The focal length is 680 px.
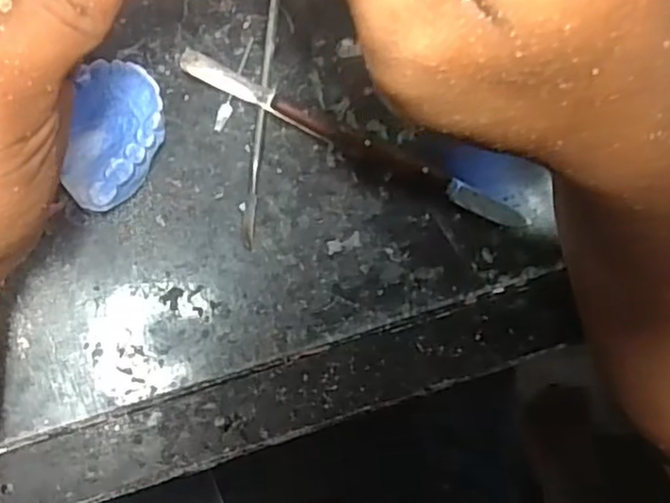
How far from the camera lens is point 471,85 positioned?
171mm

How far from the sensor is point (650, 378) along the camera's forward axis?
29.1 centimetres

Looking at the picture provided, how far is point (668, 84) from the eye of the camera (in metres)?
0.193

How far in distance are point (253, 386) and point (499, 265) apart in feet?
0.423

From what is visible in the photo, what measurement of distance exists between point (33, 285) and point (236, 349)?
9.6cm

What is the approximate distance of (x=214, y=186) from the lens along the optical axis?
309 mm

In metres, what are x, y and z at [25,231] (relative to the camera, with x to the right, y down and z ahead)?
(-0.080, -0.005, 0.163)

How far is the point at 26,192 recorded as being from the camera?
0.157 m

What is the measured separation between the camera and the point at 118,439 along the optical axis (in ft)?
0.935

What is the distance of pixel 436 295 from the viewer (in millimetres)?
330

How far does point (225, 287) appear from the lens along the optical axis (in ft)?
1.001

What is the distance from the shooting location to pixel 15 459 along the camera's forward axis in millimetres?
274

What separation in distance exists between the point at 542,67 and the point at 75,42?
111mm

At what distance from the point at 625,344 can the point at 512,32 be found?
0.165 meters

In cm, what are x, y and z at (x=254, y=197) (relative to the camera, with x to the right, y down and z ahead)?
(-3.9, -2.5, 31.3)

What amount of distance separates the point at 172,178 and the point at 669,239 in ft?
0.625

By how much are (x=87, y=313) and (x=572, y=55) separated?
0.214 meters

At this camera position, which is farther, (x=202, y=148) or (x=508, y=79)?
(x=202, y=148)

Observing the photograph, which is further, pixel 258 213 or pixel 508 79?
pixel 258 213

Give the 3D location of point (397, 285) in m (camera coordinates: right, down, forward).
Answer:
(0.026, 0.016, 0.325)
